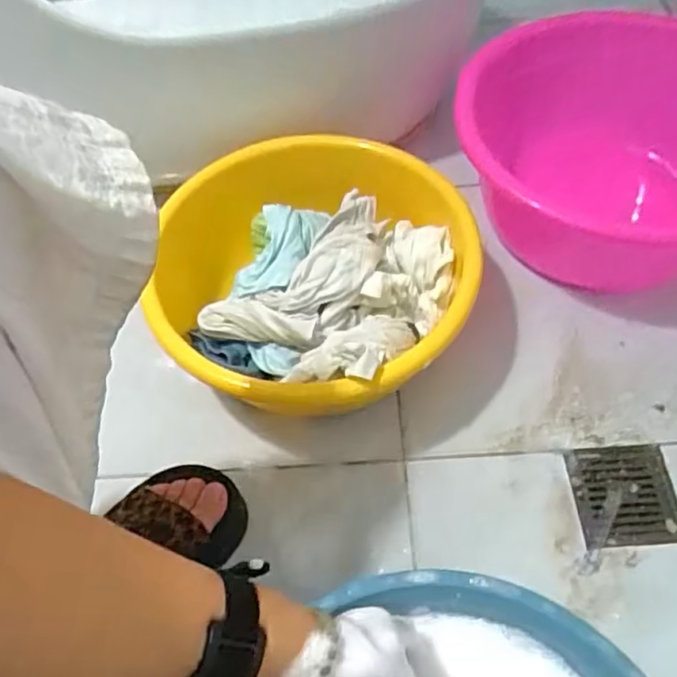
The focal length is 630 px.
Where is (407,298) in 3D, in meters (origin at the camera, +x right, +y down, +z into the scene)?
(0.075, -0.044, 0.686)

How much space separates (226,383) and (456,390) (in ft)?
1.279

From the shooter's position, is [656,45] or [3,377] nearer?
[3,377]

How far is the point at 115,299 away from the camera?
367 mm

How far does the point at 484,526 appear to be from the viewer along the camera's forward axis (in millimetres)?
619

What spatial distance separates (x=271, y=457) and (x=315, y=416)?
0.206 ft

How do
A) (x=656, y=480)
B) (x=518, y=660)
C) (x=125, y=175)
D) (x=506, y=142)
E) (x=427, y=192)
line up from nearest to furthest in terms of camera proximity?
1. (x=125, y=175)
2. (x=518, y=660)
3. (x=656, y=480)
4. (x=427, y=192)
5. (x=506, y=142)

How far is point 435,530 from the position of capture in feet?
2.044

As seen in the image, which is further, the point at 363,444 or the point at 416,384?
the point at 416,384

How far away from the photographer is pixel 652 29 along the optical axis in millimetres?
702

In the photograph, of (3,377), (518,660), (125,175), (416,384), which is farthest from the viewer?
(416,384)

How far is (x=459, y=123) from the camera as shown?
774 millimetres

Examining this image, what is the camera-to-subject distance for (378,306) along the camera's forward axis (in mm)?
660

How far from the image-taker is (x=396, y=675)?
1.244 ft

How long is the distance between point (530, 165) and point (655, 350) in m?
0.283

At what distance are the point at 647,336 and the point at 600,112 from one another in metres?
0.277

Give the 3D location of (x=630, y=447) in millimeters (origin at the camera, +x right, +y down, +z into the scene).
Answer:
(303, 113, 649)

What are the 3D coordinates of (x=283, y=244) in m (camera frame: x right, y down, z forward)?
(-0.060, -0.103, 0.688)

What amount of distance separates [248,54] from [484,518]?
19.89 inches

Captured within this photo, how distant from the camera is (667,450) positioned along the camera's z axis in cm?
64.2

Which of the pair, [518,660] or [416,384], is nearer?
[518,660]

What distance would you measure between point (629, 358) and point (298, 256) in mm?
382

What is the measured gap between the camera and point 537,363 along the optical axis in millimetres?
703
